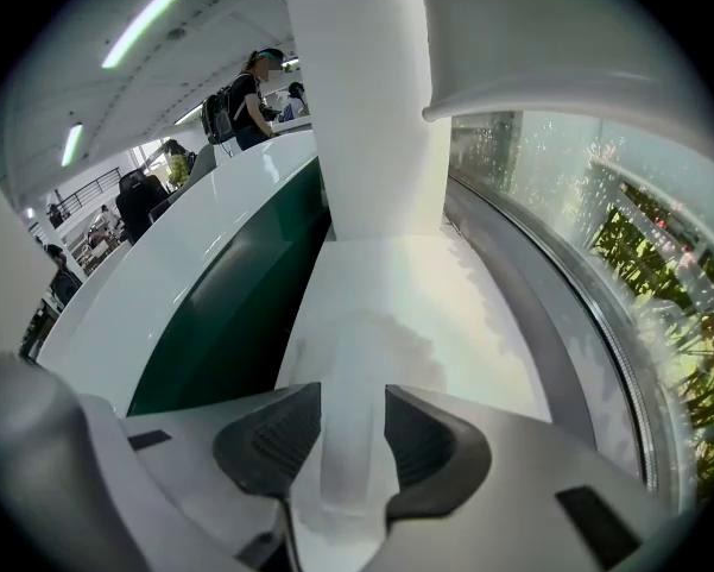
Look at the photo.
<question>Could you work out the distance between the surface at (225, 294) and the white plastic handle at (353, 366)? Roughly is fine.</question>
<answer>about 16 cm</answer>
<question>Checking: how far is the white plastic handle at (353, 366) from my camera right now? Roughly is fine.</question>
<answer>about 17 cm</answer>
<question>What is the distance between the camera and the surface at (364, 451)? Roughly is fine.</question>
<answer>about 12 cm</answer>
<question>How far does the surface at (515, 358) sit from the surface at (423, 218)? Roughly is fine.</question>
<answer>about 24 cm</answer>
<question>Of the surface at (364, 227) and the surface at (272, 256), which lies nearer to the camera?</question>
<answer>the surface at (272, 256)</answer>
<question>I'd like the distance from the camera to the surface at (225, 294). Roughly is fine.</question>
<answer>about 18 cm</answer>
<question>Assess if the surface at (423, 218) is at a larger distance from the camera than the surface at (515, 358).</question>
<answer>yep</answer>
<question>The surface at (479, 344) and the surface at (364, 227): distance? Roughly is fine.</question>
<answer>about 24 cm</answer>
